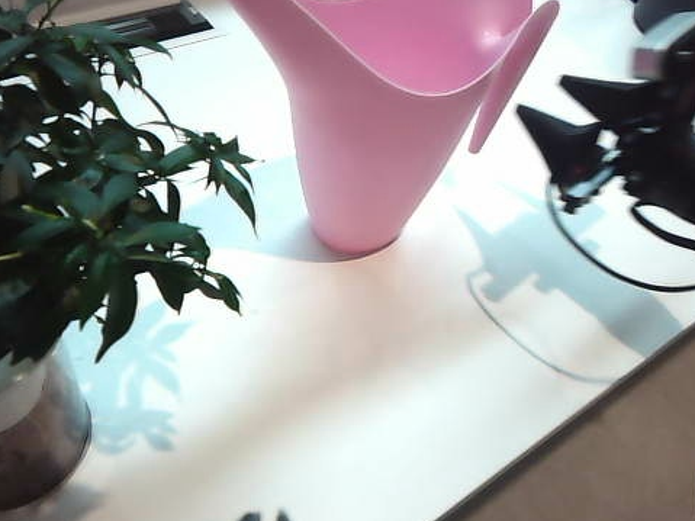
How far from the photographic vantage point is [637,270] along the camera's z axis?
62.5cm

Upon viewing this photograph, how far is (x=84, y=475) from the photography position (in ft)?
1.395

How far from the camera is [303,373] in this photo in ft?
1.638

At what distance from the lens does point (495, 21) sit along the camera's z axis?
522 millimetres

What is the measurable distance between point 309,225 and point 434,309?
0.137 meters

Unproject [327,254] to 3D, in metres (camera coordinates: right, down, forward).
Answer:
(-0.018, -0.005, 0.580)

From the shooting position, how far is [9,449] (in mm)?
363

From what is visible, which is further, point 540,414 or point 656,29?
point 540,414

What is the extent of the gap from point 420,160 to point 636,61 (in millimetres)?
158

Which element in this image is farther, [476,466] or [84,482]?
[476,466]

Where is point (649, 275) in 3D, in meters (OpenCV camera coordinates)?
(0.281, 0.014, 0.623)

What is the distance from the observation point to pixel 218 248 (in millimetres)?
567

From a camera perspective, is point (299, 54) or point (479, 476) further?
point (479, 476)

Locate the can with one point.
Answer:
(364, 115)

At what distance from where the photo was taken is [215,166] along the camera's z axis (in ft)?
1.122

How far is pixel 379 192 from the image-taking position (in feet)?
1.670

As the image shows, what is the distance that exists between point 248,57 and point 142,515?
1.712 ft

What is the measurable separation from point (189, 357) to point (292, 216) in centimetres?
17.2
